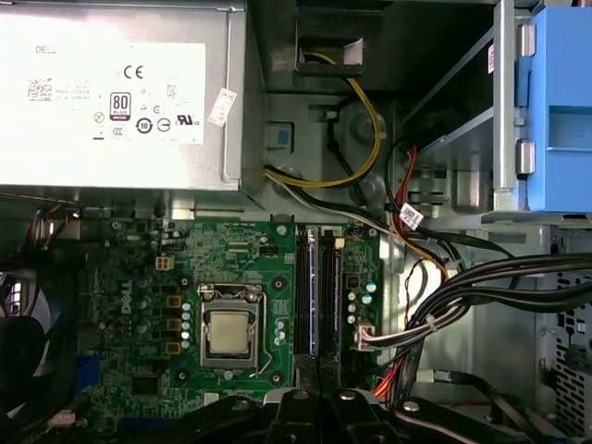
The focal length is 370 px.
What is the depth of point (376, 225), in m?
0.28
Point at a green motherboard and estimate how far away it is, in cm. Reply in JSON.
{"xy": [188, 301], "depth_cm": 28.8}
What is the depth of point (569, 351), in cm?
28.2
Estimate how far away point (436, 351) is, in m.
0.31
